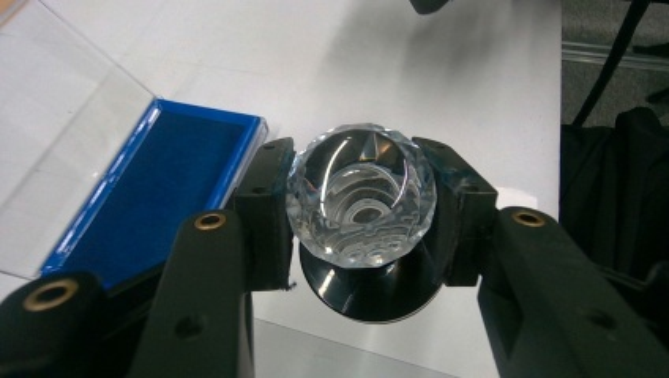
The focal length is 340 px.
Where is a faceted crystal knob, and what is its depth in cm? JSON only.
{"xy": [360, 197], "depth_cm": 9.3}
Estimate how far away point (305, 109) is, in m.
0.247
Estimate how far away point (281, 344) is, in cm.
17.7
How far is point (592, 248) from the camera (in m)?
0.236
